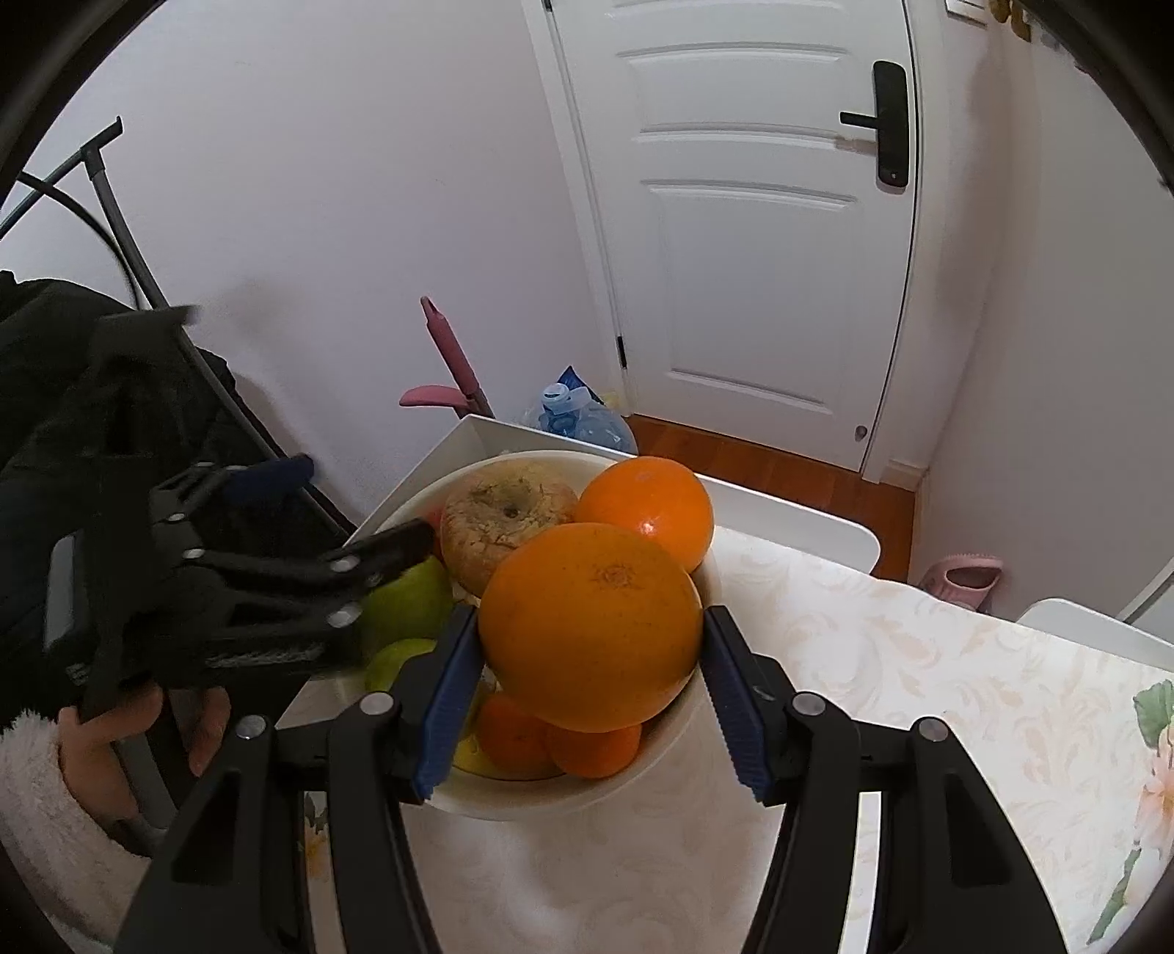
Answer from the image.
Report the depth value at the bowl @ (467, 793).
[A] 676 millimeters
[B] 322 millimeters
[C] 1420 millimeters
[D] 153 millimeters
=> D
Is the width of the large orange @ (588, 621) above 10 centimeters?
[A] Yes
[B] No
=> B
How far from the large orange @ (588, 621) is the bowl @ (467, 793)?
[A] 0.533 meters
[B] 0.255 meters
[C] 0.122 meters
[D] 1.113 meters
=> C
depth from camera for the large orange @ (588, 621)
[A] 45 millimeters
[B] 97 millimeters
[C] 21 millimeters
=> B
